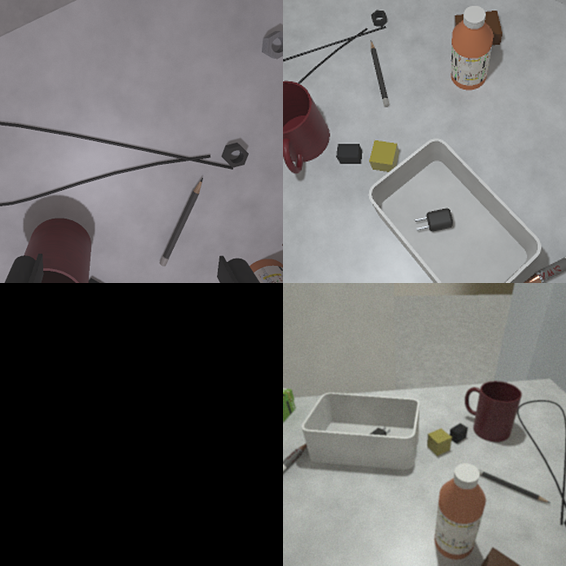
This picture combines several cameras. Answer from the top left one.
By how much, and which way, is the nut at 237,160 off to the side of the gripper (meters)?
0.152 m right.
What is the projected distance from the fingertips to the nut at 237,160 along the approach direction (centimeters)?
Around 28.4 cm.
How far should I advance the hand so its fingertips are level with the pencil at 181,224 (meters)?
Around 0.285 m.
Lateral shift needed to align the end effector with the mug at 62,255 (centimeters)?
6.1 cm left.
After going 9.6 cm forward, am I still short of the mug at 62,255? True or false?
True.
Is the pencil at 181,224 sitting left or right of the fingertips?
Right.
